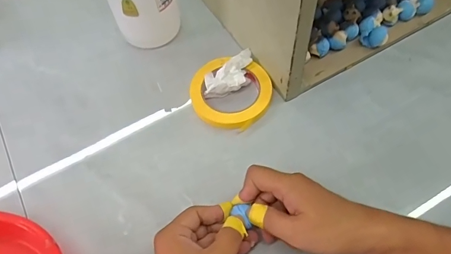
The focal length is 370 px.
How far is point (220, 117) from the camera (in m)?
0.492
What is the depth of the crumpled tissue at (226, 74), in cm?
51.2
